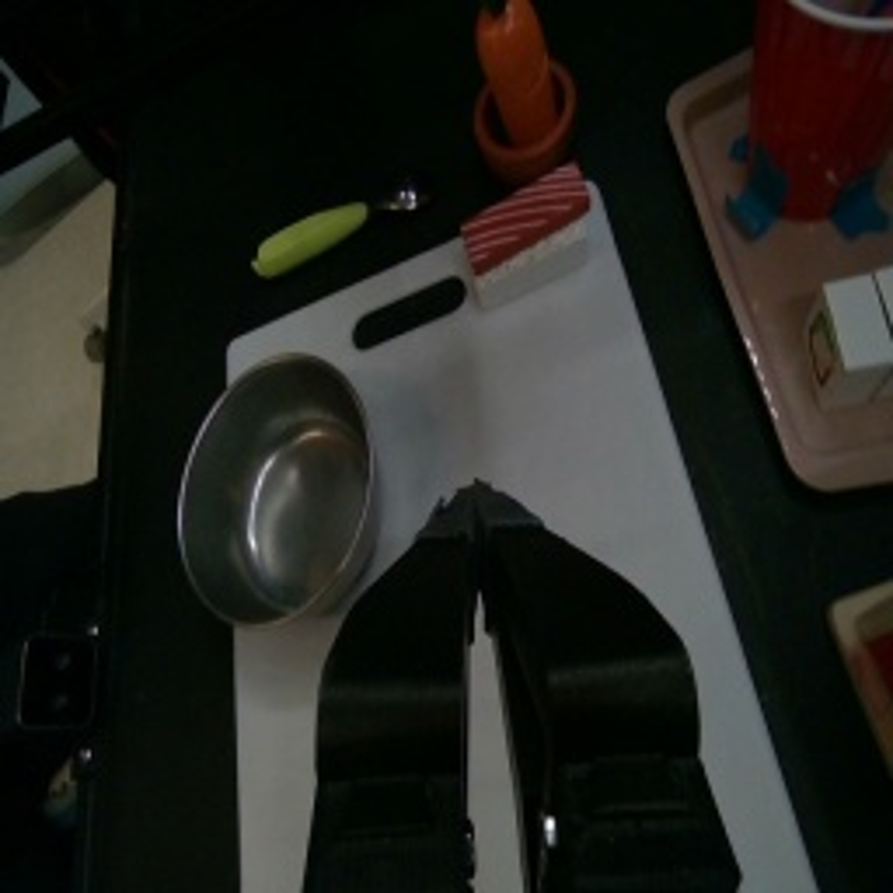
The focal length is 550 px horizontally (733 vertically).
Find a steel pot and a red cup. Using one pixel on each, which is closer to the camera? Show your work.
Steel pot: at (280, 493), depth ≈ 34.5 cm
Red cup: at (831, 88), depth ≈ 24.1 cm
Depths: 24.1 < 34.5
Closer to the camera: red cup
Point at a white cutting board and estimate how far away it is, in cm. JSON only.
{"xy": [612, 458], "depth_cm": 30.2}
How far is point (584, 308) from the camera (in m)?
0.333
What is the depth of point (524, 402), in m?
0.324
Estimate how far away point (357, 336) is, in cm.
37.1
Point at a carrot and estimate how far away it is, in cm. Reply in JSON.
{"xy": [518, 68], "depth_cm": 31.3}
